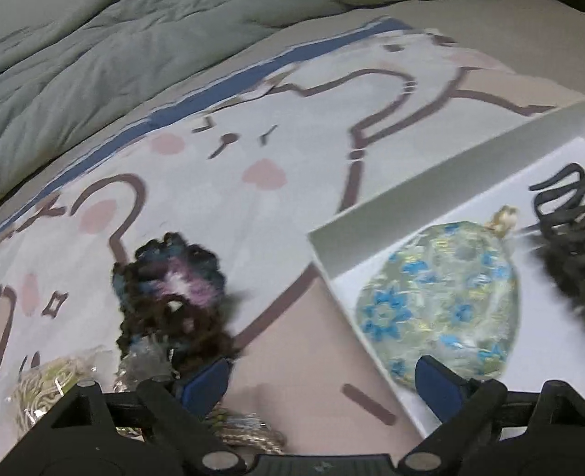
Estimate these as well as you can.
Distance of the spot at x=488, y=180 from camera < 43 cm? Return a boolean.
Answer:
True
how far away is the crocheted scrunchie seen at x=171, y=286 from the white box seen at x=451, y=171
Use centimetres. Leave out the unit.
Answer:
18.2
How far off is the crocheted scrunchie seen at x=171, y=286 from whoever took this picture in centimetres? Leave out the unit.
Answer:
18.3
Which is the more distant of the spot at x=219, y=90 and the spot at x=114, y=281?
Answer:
spot at x=219, y=90
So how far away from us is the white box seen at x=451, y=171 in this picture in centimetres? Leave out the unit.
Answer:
19.9
